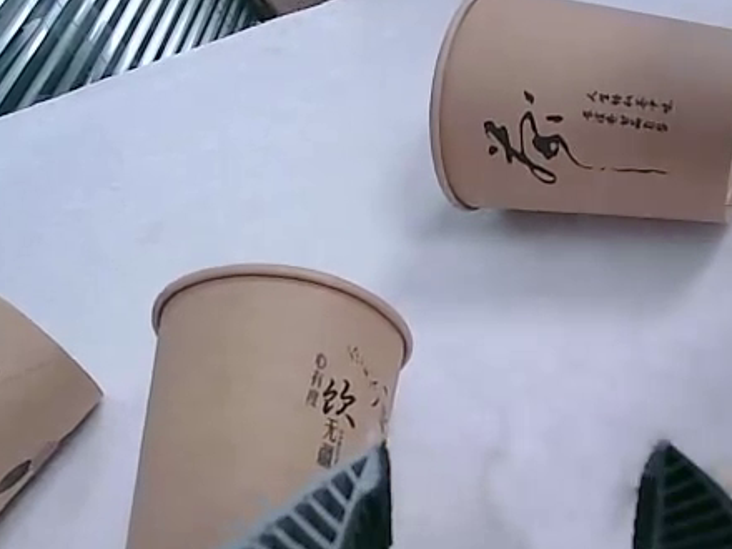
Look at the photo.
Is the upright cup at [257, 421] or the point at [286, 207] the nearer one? the upright cup at [257, 421]
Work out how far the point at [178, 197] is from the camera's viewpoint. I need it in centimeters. ~40.6 cm
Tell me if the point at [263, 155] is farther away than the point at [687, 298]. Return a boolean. true
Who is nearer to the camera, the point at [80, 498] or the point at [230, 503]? the point at [230, 503]
